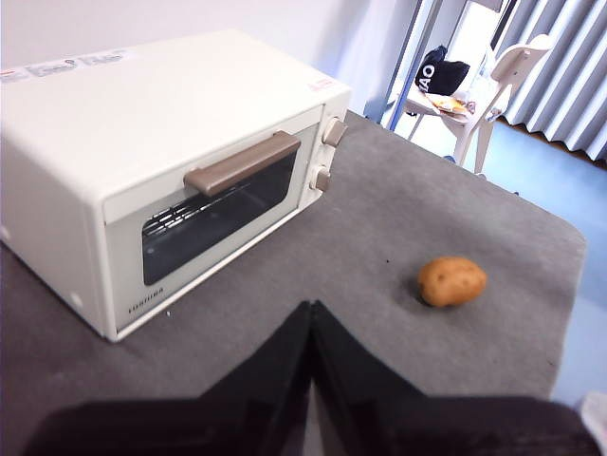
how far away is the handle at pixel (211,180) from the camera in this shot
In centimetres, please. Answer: 36.4
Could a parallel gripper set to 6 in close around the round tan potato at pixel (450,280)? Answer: Yes
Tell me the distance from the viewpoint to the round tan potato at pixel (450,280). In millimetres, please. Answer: 547
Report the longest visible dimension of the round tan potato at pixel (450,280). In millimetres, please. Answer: 89
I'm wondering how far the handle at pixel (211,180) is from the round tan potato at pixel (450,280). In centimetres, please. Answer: 33.5
